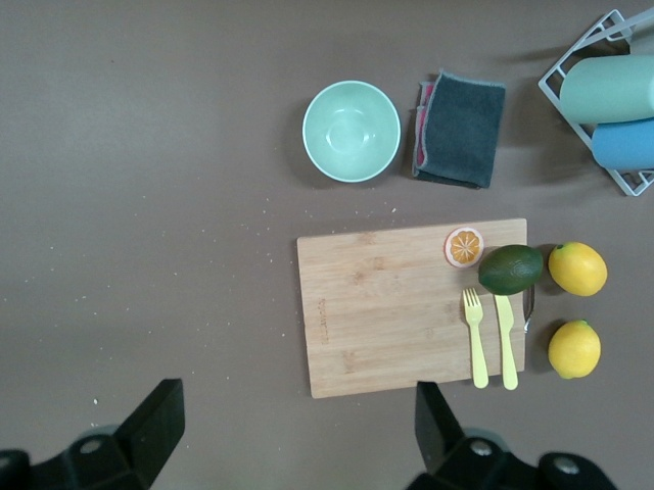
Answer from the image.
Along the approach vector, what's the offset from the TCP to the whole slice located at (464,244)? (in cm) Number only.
39
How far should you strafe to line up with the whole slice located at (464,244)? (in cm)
right by 20
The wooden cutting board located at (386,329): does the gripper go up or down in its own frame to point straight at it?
down
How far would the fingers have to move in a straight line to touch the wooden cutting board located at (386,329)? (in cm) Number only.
42
